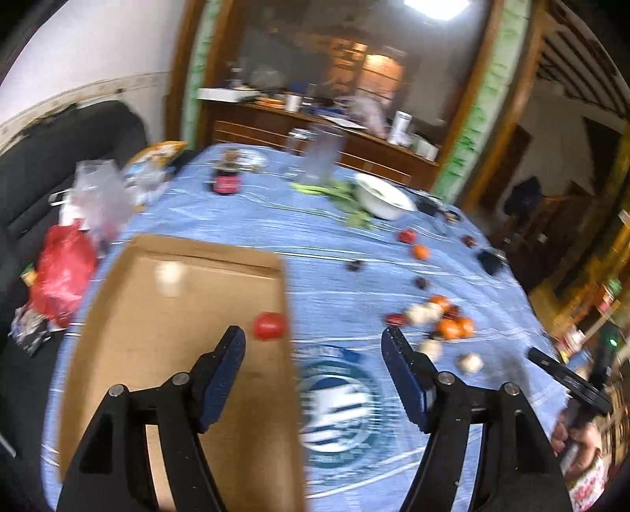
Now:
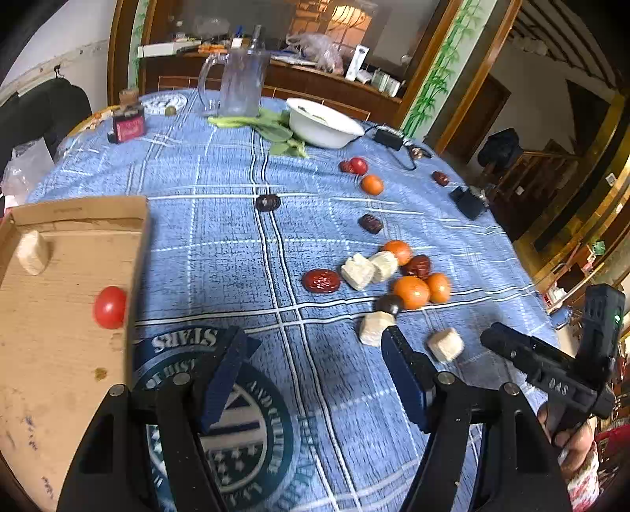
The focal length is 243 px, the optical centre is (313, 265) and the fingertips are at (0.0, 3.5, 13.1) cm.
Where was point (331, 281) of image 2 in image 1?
[400, 321]
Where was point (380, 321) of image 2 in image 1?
[430, 348]
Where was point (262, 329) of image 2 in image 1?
[365, 349]
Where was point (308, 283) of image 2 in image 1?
[388, 321]
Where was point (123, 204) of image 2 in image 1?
[264, 257]
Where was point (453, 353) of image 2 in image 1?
[475, 371]
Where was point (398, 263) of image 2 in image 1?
[439, 310]
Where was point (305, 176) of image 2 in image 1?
[375, 245]
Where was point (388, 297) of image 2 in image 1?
[434, 332]
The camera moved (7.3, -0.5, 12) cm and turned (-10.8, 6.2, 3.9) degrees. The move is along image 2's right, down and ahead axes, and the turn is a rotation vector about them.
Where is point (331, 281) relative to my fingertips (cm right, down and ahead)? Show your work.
Match in image 1: (400, 321)
Lens distortion: too large to triangulate
Depth ≈ 20.7 cm
Right of the camera = (x - centre x) * depth / focal length = (331 - 313) * 20.7 / 243 = 1.5 cm
Down from the camera = (y - centre y) * depth / focal length = (281 - 265) * 20.7 / 243 = 1.4 cm
From the fingertips = (right, down, depth) - fingertips = (1.5, 1.4, 20.7) - (0.0, 3.5, 13.1) = (1.5, -2.1, 7.6) cm
Between the fingers? no
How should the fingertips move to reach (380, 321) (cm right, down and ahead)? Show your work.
Match in image 1: (430, 348)
Lens distortion: too large to triangulate
Depth ≈ 18.4 cm
Right of the camera ≈ 5.3 cm
Down from the camera ≈ 4.5 cm
From the fingertips = (right, down, depth) - fingertips = (5.3, 4.5, 18.4) - (0.0, 3.5, 13.1) = (5.3, 1.0, 5.3) cm
Between the fingers? no
